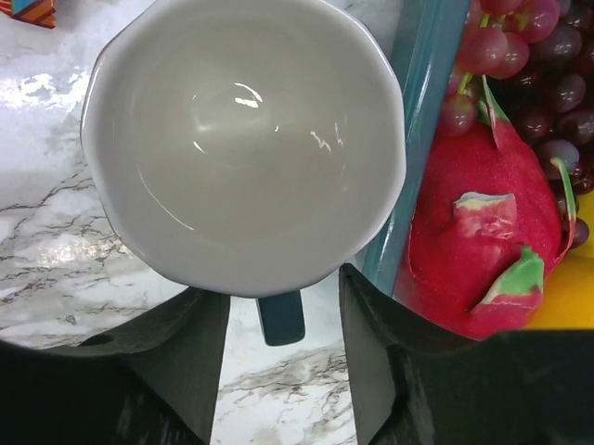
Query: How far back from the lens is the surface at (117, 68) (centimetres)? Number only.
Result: 8.0
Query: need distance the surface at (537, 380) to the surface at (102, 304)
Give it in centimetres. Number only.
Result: 23.0
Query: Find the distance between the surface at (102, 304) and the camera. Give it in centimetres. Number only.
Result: 21.3
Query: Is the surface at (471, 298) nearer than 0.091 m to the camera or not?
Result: no
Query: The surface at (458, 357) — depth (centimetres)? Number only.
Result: 4.1
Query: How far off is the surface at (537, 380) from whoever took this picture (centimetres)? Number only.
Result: 3.1
